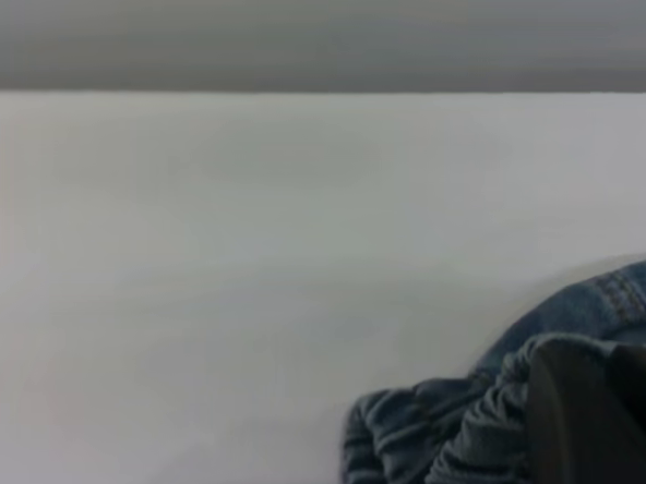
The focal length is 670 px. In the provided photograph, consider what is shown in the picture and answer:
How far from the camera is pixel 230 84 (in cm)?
44.7

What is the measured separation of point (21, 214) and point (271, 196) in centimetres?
11.9

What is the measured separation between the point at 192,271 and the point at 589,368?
0.224 metres

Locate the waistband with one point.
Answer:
(438, 444)

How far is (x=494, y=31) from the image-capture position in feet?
1.382

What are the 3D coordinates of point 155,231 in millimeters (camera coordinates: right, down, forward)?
(-80, -5, 323)

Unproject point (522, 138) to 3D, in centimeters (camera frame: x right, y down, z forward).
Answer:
(11.1, -5.7, 37.1)

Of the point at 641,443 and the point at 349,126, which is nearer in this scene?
the point at 641,443

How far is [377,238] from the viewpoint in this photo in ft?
1.079

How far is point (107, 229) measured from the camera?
12.69 inches

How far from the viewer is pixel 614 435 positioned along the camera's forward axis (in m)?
0.093

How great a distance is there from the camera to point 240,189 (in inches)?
13.44

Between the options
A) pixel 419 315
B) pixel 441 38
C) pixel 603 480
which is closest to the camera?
pixel 603 480

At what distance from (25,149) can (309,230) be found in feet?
0.498

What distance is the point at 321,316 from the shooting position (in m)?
0.302

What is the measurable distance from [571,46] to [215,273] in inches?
11.04

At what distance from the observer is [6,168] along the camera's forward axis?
34.0cm
